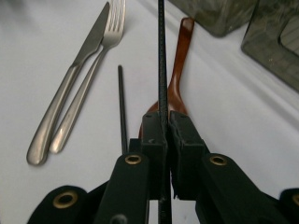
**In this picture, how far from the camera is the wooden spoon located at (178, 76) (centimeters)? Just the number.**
19.7

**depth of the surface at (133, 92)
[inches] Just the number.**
8.0

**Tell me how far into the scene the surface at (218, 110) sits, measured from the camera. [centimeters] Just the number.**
18.4

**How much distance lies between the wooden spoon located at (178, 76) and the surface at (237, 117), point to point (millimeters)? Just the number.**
65

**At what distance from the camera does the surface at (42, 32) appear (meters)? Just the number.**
0.266

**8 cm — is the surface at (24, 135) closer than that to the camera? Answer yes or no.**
No.

